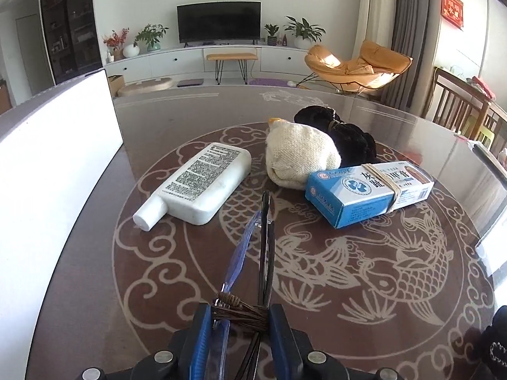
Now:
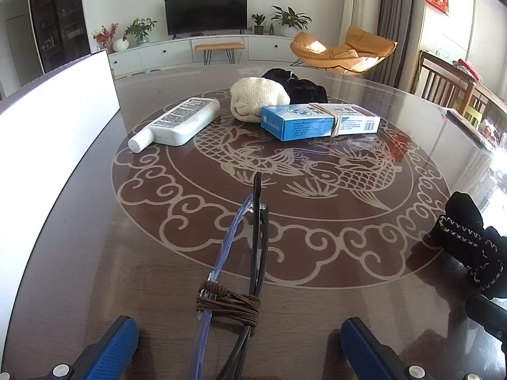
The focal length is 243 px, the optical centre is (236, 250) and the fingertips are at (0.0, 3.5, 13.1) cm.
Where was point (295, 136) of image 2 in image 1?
[351, 221]
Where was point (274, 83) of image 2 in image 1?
[323, 135]
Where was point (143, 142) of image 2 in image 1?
[153, 218]
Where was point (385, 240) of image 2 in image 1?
[435, 368]
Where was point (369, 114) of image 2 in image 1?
[424, 180]
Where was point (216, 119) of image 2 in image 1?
[246, 178]
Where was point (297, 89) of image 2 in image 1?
[347, 142]
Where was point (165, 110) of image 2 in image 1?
[180, 158]
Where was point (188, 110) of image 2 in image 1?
[211, 165]
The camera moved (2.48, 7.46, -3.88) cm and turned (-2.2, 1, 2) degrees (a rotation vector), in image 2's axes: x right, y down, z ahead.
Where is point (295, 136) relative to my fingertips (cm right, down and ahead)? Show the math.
Match in image 1: (351, 221)
Lens distortion: too large to triangulate
Depth by eye ≈ 20.1 cm
Right of the camera ≈ 5.5 cm
Down from the camera ≈ -10.5 cm
Offset = (right, down, depth) − fingertips = (5.5, -10.5, 20.1) − (0.0, 3.5, 13.1) = (5.5, -14.0, 7.0) cm
Would the fingertips close on that exact spot? no
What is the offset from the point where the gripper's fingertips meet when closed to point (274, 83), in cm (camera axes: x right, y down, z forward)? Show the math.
Match in image 1: (323, 135)
Lens distortion: significant, but it mostly cancels in the depth
Corrected for the turn = (323, 135) rotated by (2.2, -1, -2) degrees = (316, 121)
Parallax in x = 316 − 274 = 42 px
Pixels from centre = 316 − 236 = 80 px
Depth = (focal length × move right − pixels from centre × move ahead) ÷ parallax = (243 × 2.48 − 80 × (-3.88)) ÷ 42 = (602.64 − (-310.4)) ÷ 42 = 913.04 ÷ 42 = 21.7 cm
Right of the camera ≈ 4.2 cm
Down from the camera ≈ -18.3 cm
Offset = (right, down, depth) − fingertips = (4.2, -18.3, 21.7) − (0.0, 3.5, 13.1) = (4.2, -21.8, 8.6) cm
Would the fingertips close on that exact spot? no
